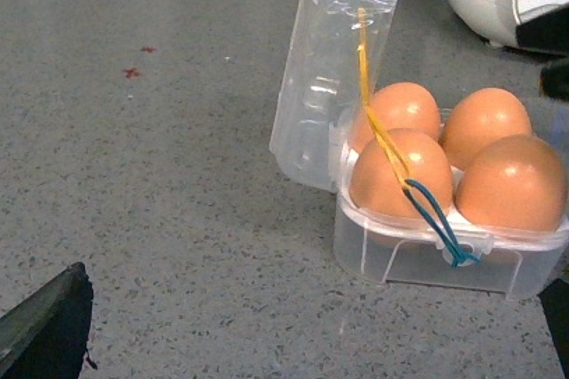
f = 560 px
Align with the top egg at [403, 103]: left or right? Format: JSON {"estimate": "right"}
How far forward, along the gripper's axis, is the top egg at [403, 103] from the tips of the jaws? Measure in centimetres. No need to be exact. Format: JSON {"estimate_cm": 16}
